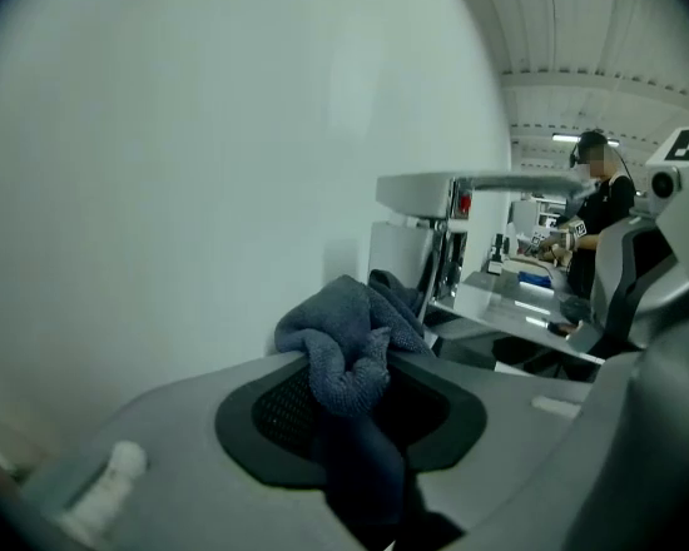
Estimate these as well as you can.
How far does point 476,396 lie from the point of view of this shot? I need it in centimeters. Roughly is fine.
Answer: 6 centimeters
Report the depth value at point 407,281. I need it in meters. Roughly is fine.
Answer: 0.11 meters
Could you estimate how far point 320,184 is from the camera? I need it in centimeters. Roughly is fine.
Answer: 11 centimeters
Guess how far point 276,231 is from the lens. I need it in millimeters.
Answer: 102 millimeters
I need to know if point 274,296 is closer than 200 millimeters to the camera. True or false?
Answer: true
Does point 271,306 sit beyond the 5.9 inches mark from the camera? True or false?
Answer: false
